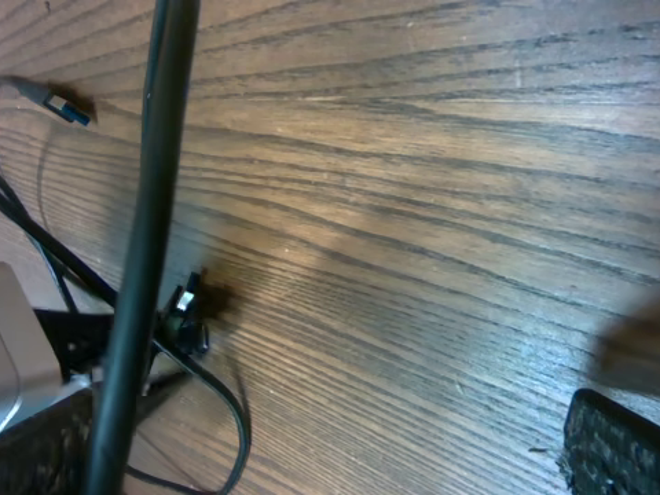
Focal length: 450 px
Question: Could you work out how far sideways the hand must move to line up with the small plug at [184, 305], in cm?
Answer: Measured sideways from the fingers, the position of the small plug at [184, 305] is 6.8 centimetres left.

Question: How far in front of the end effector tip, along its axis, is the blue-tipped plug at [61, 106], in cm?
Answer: To be level with the blue-tipped plug at [61, 106], the gripper must still advance 11.3 centimetres.

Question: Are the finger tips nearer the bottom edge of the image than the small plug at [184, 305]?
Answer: Yes.

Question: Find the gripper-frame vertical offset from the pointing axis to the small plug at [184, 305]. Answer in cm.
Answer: The gripper's vertical error to the small plug at [184, 305], expressed in its own frame, is 2.6 centimetres down.

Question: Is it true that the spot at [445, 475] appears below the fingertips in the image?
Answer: Yes.

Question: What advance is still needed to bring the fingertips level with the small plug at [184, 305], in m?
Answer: Measured along the approach axis, the fingertips are short of the small plug at [184, 305] by 0.081 metres.

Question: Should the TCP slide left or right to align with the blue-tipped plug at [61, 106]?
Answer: Relative to the end effector, the blue-tipped plug at [61, 106] falls on the left.

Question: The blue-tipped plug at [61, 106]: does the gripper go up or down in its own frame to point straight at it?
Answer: To aim directly at the blue-tipped plug at [61, 106], the end effector must shift, in its own frame, up.

